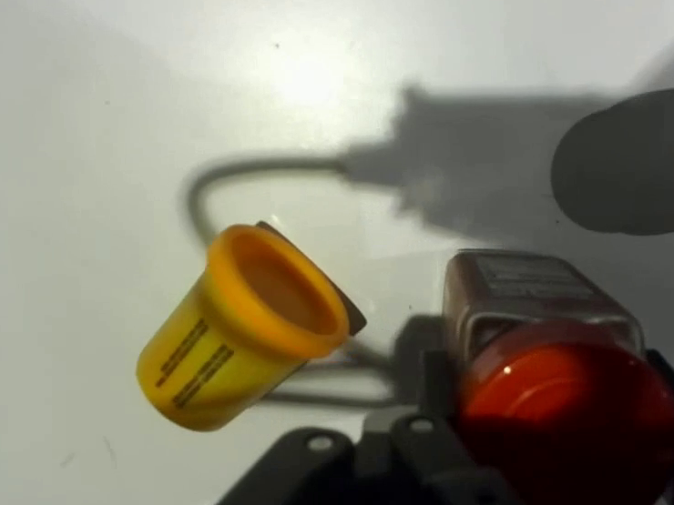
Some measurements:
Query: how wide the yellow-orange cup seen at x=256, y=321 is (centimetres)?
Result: 4.0
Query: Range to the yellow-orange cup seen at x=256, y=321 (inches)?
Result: 7.4
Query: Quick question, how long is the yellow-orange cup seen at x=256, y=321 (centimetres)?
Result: 6.7
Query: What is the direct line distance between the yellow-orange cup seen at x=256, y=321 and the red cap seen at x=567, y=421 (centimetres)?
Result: 9.6
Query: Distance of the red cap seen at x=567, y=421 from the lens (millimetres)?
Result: 132
